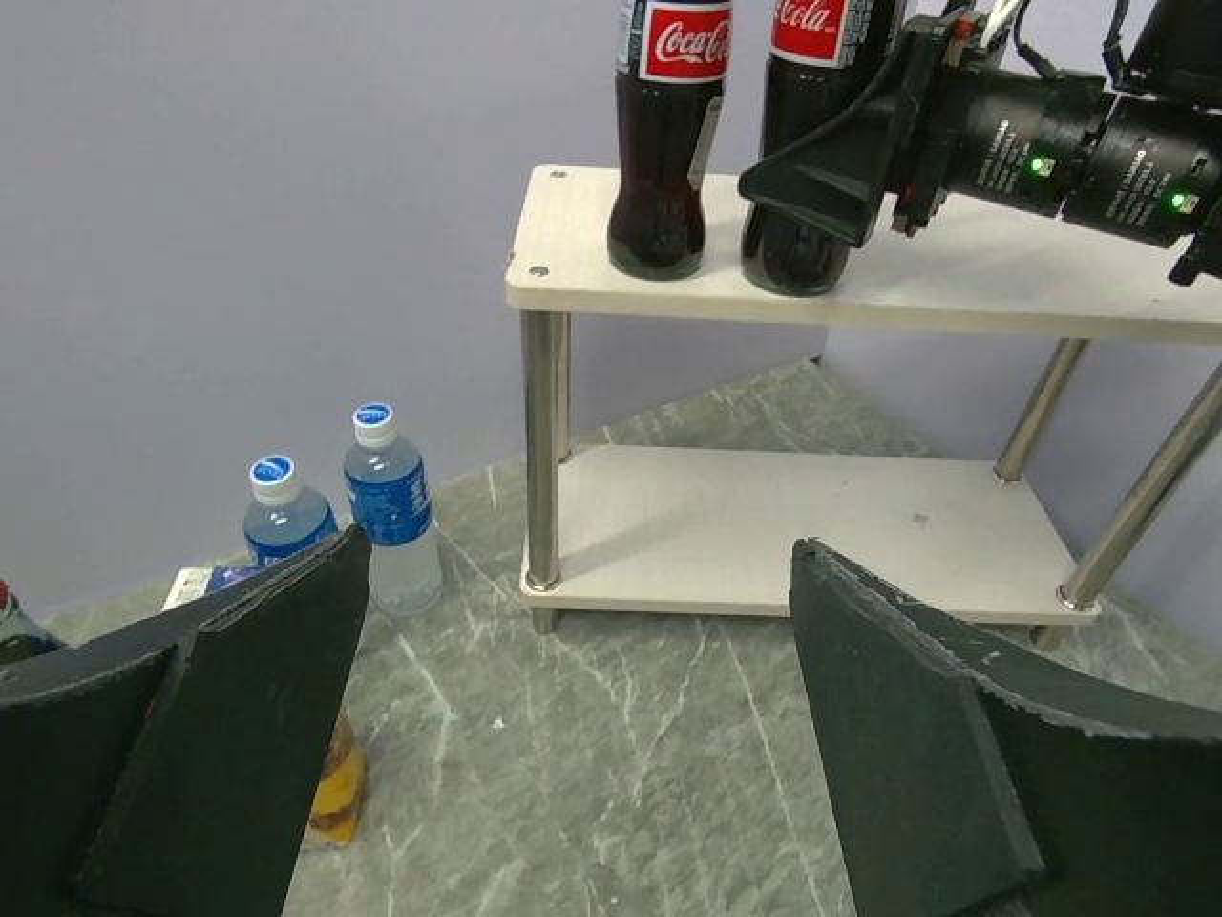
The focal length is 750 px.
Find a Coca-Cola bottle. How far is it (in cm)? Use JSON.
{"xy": [673, 62], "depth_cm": 36.8}
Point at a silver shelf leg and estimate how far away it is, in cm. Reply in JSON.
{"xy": [1198, 425], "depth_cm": 50.9}
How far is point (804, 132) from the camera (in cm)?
37.6
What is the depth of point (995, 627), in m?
0.697
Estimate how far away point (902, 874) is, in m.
0.093
